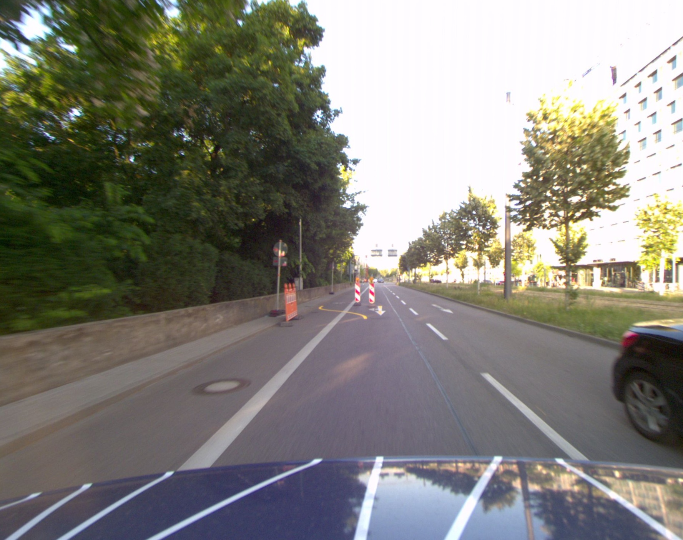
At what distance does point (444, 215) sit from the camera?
30.1 meters

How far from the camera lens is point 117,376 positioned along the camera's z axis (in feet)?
20.4

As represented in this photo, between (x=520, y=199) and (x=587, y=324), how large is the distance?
195 inches

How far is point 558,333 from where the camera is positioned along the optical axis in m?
8.37

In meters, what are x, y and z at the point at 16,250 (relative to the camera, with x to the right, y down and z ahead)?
(-4.66, -0.27, 5.68)

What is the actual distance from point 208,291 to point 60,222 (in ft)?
16.3

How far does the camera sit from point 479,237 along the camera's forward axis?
65.5ft

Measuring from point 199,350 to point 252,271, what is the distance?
8500mm

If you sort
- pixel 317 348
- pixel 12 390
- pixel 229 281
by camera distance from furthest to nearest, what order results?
pixel 229 281 → pixel 317 348 → pixel 12 390

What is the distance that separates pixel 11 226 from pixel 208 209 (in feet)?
19.4

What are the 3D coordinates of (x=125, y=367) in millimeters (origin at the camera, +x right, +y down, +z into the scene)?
(-3665, 1683, 6438)

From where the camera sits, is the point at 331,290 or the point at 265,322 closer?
the point at 265,322

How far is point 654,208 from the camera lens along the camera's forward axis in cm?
1926

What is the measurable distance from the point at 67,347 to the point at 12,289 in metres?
1.23

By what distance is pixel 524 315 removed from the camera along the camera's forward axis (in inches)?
420

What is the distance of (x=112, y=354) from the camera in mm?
6145

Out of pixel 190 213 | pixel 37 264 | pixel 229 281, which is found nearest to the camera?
pixel 37 264

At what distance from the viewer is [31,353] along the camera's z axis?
4.83m

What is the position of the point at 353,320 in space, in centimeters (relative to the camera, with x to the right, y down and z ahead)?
(57, 200, 1379)

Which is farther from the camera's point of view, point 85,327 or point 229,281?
point 229,281

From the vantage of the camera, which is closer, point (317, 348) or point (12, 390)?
point (12, 390)

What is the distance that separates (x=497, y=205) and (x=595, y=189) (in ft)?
39.1

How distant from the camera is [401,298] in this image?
26.3m
